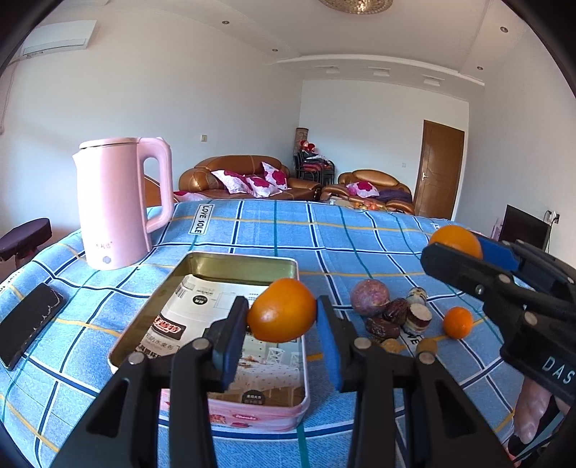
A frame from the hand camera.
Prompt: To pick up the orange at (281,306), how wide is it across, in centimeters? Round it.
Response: 4 cm or so.

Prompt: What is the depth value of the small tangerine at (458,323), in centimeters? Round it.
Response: About 20 cm from the camera.

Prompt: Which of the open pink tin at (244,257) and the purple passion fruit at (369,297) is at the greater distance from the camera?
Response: My answer is the open pink tin.

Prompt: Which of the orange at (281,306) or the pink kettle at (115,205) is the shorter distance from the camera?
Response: The orange is closer.

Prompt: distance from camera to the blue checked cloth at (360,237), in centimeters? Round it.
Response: 46 cm.

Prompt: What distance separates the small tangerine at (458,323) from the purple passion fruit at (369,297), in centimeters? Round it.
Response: Around 13 cm.

